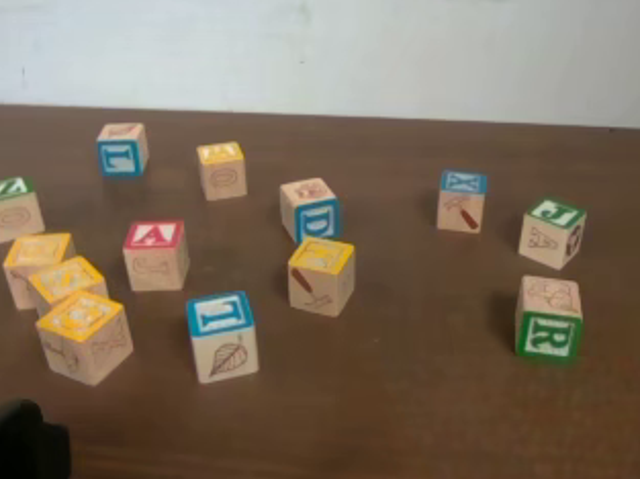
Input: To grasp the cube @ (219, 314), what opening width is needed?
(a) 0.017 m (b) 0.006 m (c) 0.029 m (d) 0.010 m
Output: c
